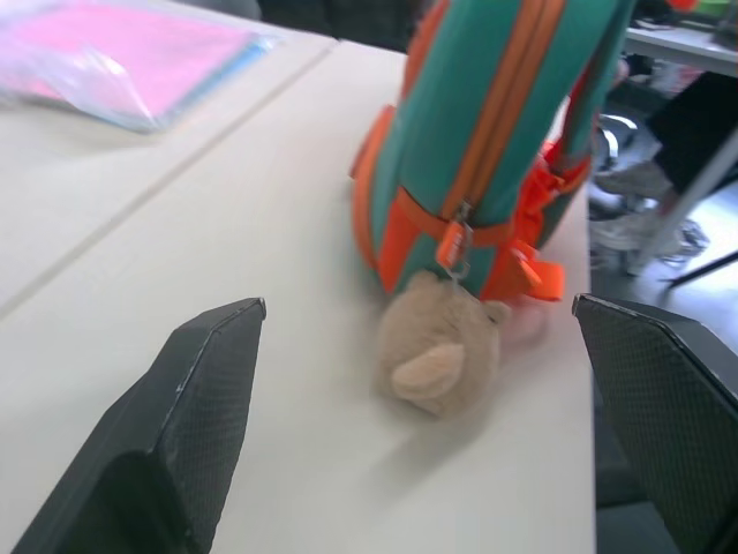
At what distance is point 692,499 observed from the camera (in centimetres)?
6.5

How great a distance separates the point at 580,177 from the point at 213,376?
0.913 feet

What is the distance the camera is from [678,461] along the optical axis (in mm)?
68

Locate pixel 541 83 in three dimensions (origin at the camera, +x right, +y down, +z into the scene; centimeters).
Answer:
(7.3, -8.3, 19.1)

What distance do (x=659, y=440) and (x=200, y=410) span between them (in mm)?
72

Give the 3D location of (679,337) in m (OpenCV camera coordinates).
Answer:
(0.049, 0.009, 0.071)

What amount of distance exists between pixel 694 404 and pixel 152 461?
7.5 cm

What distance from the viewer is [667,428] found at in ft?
0.231

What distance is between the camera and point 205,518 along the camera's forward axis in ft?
0.221

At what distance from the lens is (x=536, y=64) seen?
186mm

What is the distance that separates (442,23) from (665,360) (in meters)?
0.186

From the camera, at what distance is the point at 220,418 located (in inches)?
2.90

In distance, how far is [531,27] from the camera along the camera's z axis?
0.588 feet

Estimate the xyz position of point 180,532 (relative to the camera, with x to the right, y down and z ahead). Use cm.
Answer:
(-2.6, 3.5, 6.2)

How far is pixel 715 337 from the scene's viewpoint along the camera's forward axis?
7.0cm

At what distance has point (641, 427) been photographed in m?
0.077
